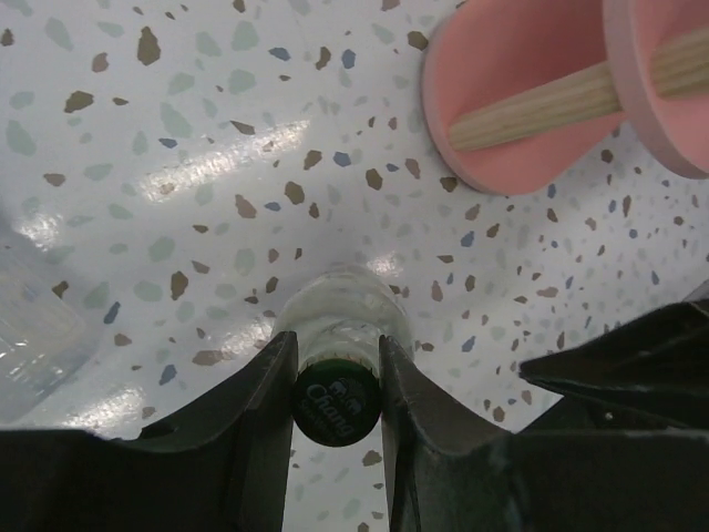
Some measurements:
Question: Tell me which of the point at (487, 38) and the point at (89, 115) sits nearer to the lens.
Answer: The point at (89, 115)

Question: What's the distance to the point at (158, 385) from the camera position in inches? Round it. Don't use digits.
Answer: Twelve inches

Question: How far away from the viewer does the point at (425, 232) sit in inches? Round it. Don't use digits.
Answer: Sixteen inches

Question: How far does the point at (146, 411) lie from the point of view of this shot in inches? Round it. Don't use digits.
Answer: Twelve inches

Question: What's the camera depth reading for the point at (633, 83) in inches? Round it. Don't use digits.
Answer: Nine inches

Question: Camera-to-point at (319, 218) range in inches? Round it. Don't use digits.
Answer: Fourteen inches

